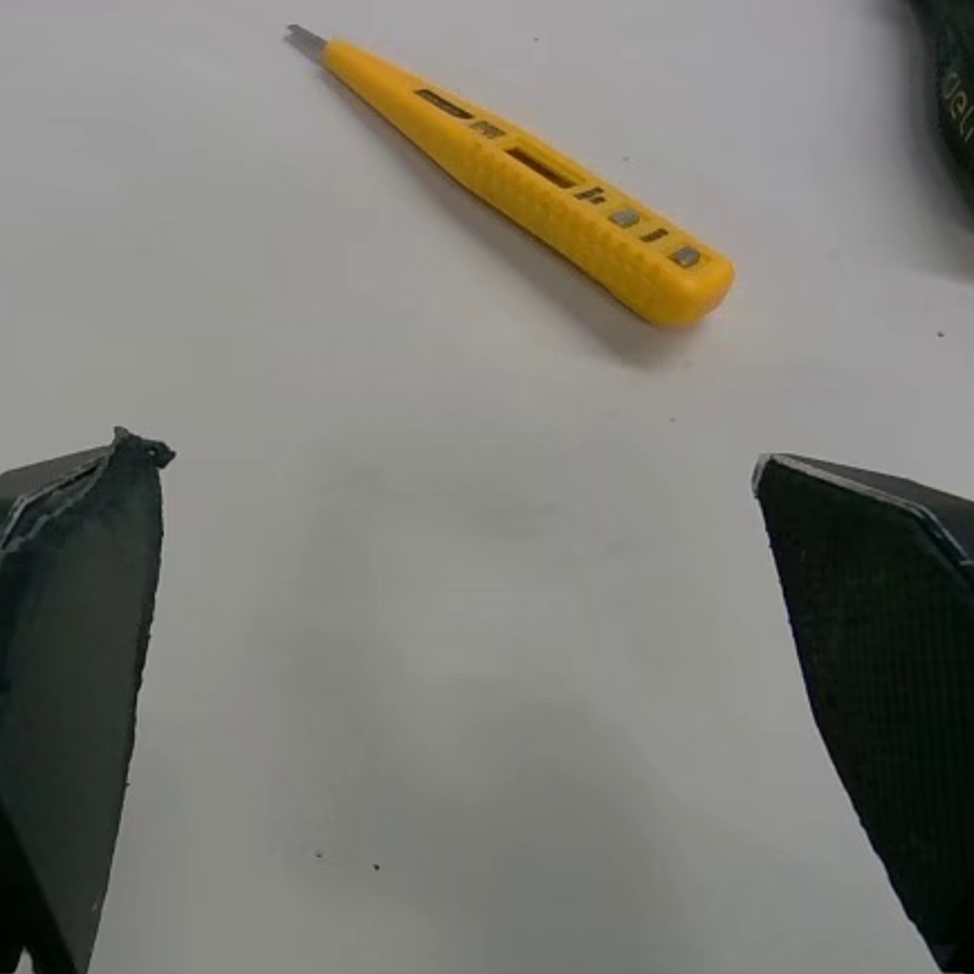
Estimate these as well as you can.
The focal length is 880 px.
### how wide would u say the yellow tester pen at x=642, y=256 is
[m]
0.018 m

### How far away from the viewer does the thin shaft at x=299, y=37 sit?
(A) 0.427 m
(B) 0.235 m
B

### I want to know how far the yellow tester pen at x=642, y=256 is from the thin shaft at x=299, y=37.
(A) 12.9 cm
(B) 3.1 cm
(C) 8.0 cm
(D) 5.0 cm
A

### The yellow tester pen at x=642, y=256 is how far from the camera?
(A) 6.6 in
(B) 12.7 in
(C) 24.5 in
A

